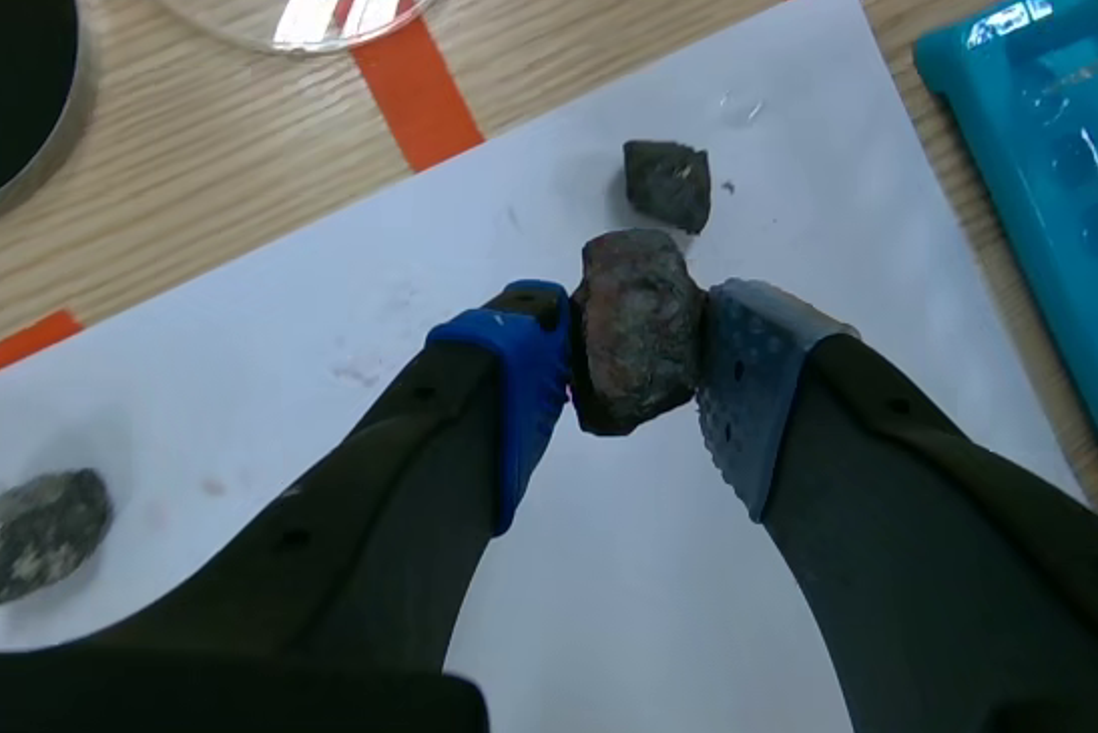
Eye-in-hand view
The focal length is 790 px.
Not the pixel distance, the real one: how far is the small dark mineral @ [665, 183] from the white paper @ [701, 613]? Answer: Best guess: 10.9 cm.
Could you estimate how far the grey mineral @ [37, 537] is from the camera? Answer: That's 14.8 cm.
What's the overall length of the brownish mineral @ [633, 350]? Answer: around 3.5 cm
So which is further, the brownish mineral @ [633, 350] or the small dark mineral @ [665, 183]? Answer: The small dark mineral is deeper.
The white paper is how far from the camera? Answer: It's 20.1 cm away.
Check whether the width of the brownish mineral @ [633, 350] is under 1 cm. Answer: No
